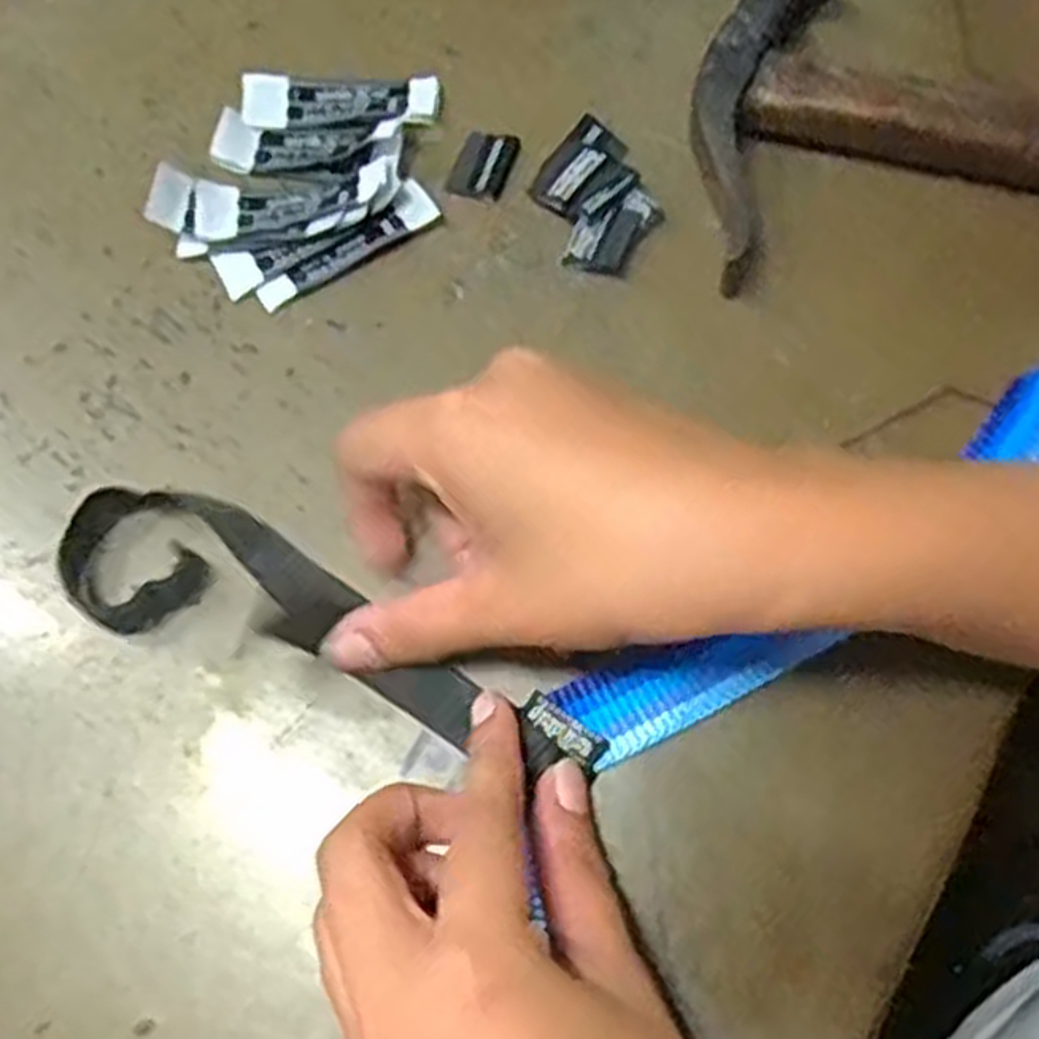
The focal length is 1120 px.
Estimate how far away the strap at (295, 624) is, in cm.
31.0
